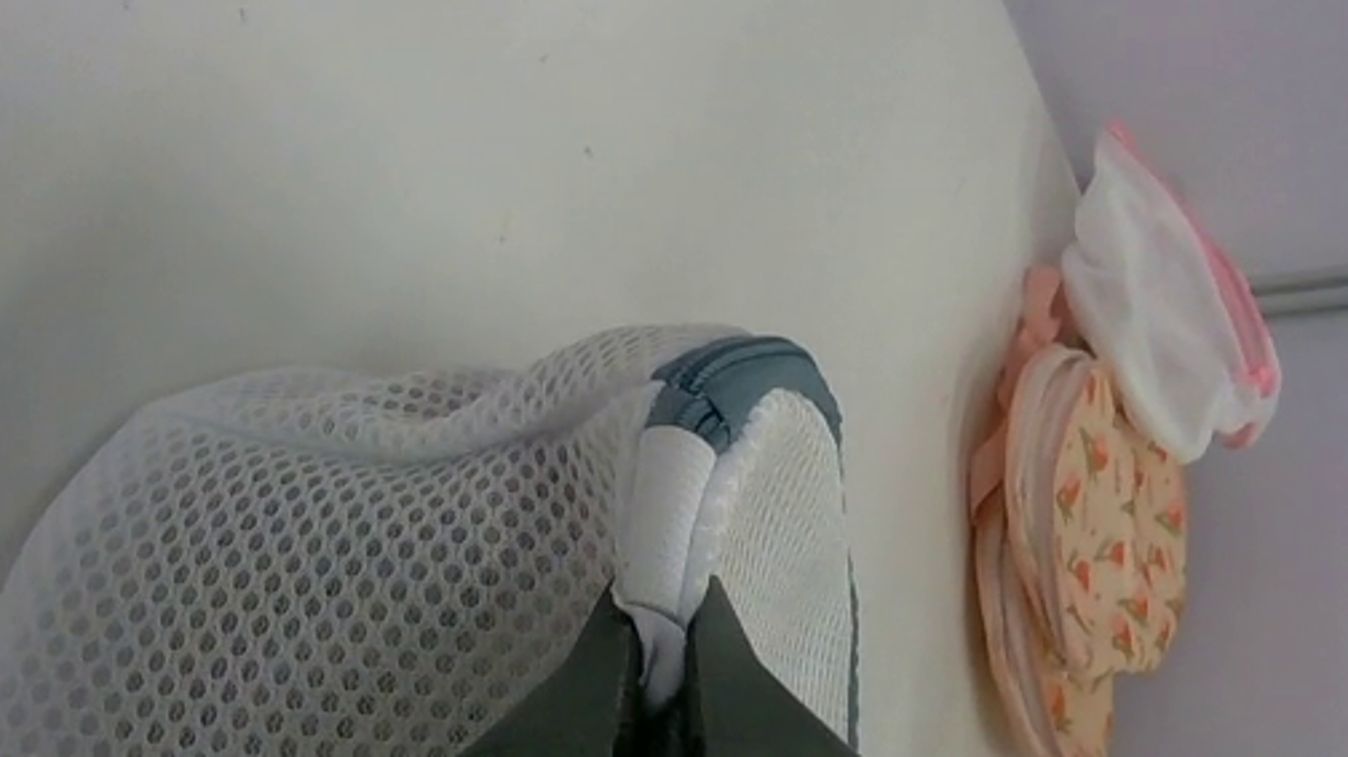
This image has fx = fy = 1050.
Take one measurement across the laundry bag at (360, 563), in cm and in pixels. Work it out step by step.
True size ≈ 14.3 cm
Edge pixels: (2, 592), (842, 526)
Apparent size = √((842 − 2)² + (592 − 526)²) = 843 px
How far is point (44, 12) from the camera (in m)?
0.195
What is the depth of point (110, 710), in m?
0.153
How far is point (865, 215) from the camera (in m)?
0.474
